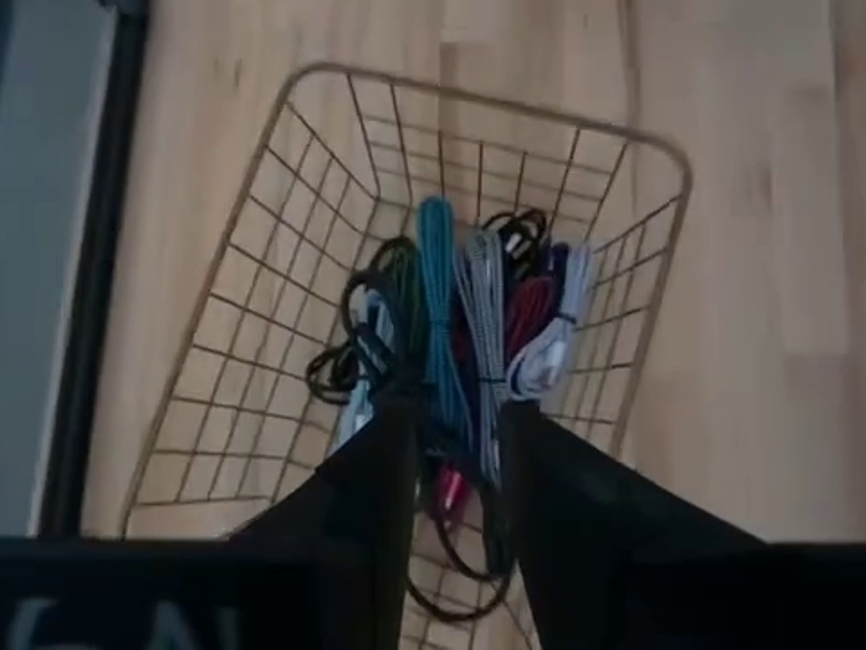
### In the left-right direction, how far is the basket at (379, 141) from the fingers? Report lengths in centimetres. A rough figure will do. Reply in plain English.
Measured sideways from the fingers, the position of the basket is 4 cm left.

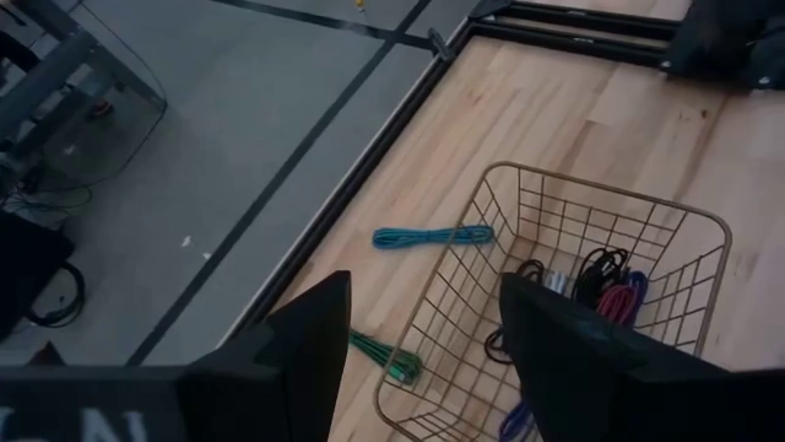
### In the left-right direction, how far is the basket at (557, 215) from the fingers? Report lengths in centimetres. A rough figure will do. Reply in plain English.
Measured sideways from the fingers, the position of the basket is 18 cm right.

